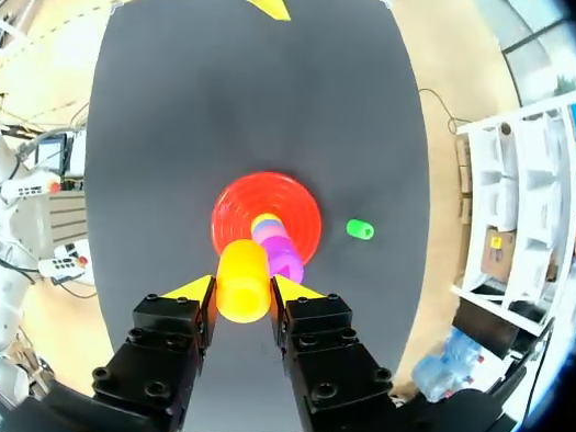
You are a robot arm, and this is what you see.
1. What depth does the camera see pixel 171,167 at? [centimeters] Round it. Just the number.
33
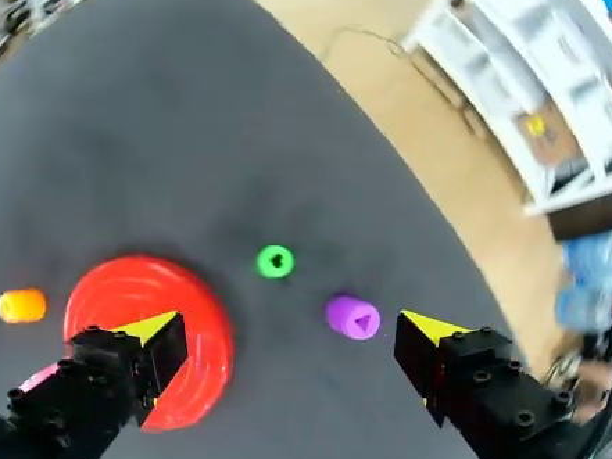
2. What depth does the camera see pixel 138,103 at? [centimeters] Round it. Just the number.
27
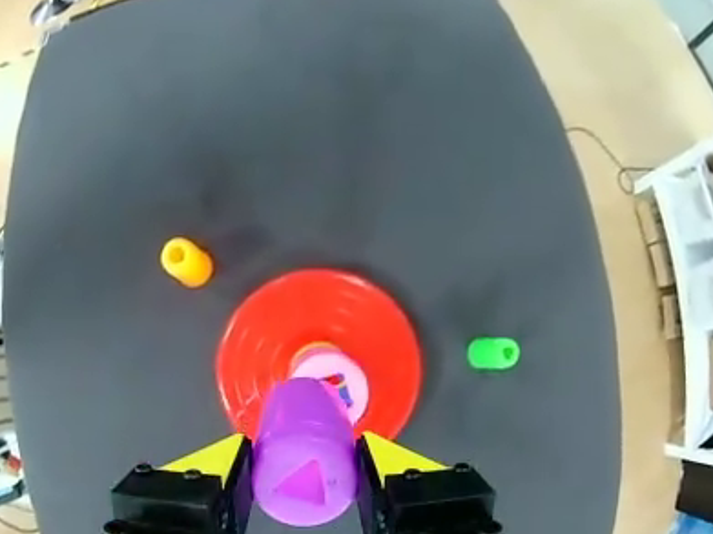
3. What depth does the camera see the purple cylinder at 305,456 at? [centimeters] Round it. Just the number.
9
